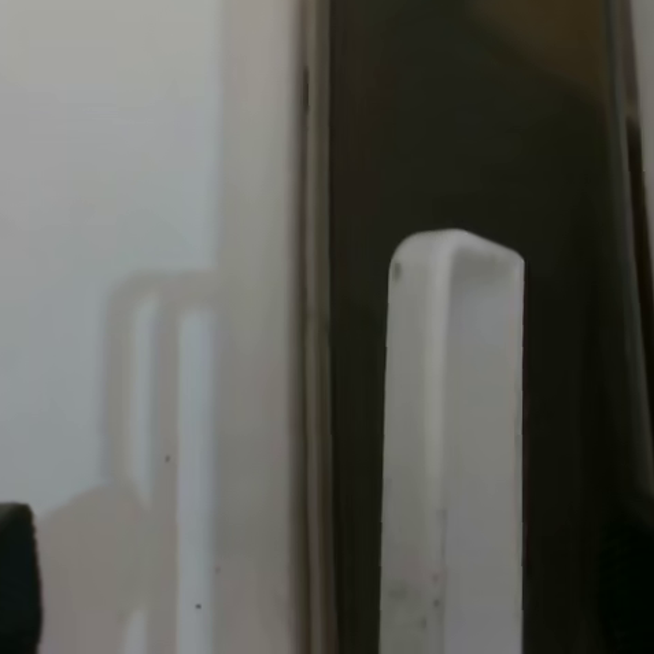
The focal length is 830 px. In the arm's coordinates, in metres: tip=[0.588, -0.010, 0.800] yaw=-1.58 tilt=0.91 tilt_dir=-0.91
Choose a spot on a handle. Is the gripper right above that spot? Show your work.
Handle: at (453, 450)
Going straight down, the gripper lands at: (62, 506)
Offset right in the picture ≈ 0.041 m
Offset up in the picture ≈ 0.011 m
Picture right, in the arm's axes = (cos(yaw), sin(yaw)) = (cos(-1.58), sin(-1.58)) = (-0.009, -1.000)
Picture up, in the arm's axes = (-sin(yaw), cos(yaw)) = (1.000, -0.009)
Move = offset right · picture right + offset up · picture up = 0.041 · (-0.009, -1.000) + 0.011 · (1.000, -0.009) = (0.011, -0.041) m
Goal = tip + move = (0.588, -0.010) + (0.011, -0.041) = (0.599, -0.051) m
Length of the move = √(0.011² + (-0.041)²) = 0.042 m
Lined up (within 0.02 m)? 0.042 ≥ 0.02, so no
